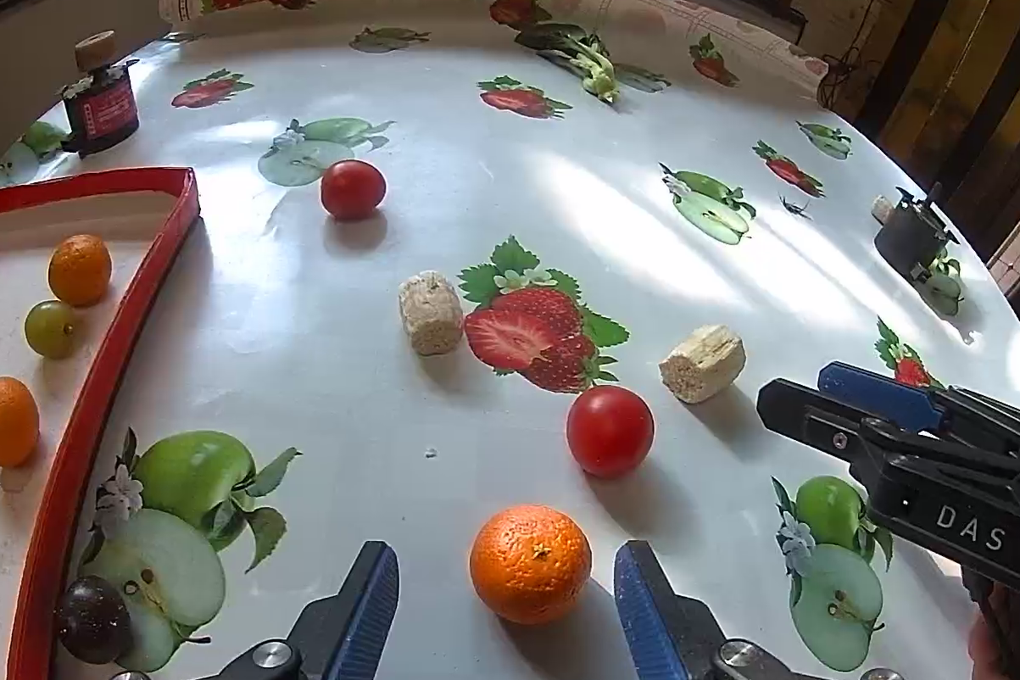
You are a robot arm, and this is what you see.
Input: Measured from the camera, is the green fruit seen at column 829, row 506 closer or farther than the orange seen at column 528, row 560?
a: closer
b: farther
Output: b
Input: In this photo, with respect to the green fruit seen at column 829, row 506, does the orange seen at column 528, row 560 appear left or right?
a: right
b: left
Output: b
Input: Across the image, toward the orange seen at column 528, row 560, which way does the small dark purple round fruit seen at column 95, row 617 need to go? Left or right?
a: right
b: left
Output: a
